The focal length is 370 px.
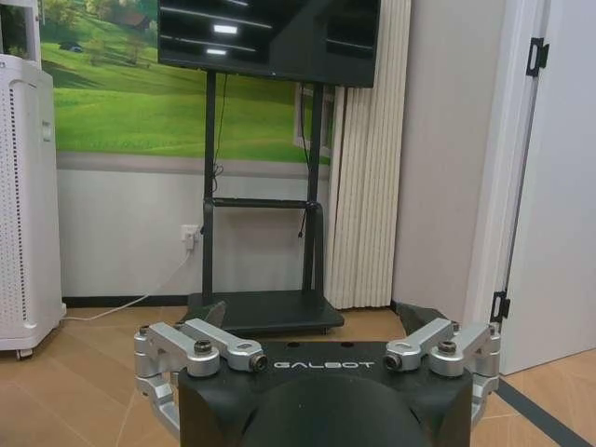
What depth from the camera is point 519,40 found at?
1.234 metres

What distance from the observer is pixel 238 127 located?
1833mm

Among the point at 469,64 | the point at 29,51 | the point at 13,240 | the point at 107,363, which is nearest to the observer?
the point at 13,240

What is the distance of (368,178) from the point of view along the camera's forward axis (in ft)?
6.137

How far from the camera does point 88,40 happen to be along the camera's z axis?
163.0cm

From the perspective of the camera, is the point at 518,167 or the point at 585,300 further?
the point at 585,300

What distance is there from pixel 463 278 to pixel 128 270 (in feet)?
5.153

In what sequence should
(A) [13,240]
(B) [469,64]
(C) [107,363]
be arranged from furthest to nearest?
(B) [469,64]
(C) [107,363]
(A) [13,240]

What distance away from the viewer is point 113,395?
46.12 inches

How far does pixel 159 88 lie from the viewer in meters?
1.726

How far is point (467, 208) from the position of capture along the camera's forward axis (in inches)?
57.55

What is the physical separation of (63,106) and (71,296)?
2.999 ft

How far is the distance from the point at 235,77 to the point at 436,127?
3.228ft

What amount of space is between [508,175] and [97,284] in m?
1.901

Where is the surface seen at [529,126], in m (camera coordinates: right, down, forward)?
(0.845, -0.359, 1.292)

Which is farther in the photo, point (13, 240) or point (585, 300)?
point (585, 300)

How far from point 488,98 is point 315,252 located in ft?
3.158

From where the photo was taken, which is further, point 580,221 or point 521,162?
point 580,221

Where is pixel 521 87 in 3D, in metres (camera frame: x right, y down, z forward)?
(0.802, -0.489, 1.265)

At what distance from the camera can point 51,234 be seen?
144.1 centimetres

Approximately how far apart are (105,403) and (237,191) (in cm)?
110.0

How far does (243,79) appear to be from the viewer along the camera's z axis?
70.30 inches

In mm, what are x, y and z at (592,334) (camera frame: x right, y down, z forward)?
(1337, 485, 1613)
